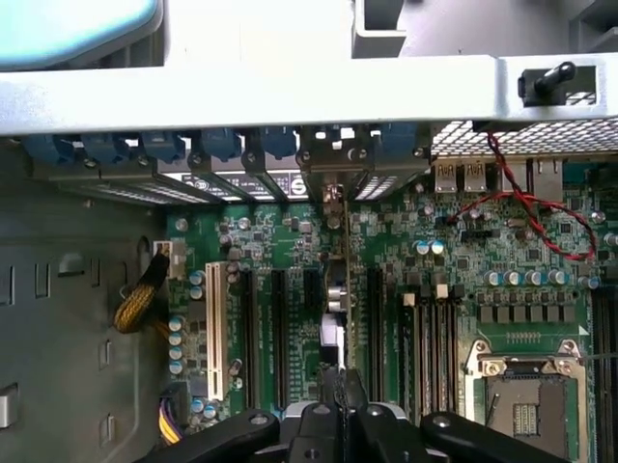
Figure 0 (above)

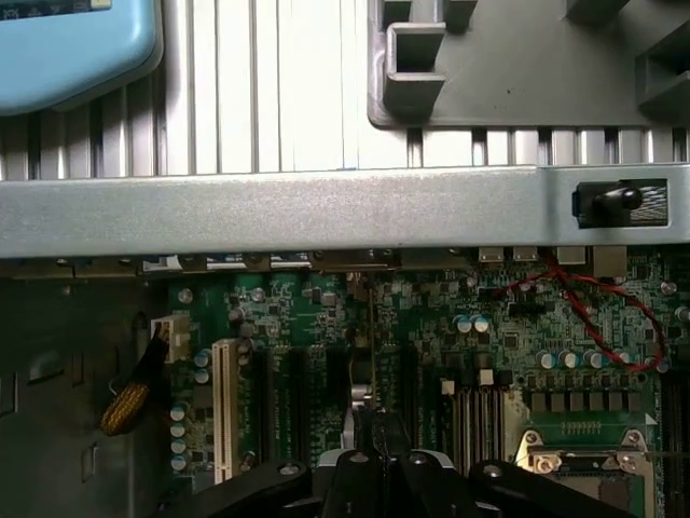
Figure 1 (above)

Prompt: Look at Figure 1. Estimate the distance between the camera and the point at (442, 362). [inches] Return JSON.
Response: {"result_in": 9.4}

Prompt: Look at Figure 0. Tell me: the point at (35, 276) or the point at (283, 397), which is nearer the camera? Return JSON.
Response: {"result": "point at (35, 276)"}

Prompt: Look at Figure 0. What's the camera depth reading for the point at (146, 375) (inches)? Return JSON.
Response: {"result_in": 9.2}

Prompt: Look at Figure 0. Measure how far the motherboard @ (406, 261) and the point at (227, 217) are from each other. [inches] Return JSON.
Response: {"result_in": 4.7}

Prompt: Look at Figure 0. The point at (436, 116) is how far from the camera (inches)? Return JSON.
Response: {"result_in": 3.8}

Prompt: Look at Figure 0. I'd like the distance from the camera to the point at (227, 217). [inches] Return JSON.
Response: {"result_in": 9.9}

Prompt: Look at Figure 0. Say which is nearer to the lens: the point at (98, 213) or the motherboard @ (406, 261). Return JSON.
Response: {"result": "point at (98, 213)"}

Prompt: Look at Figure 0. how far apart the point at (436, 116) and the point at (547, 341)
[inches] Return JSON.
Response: {"result_in": 8.4}

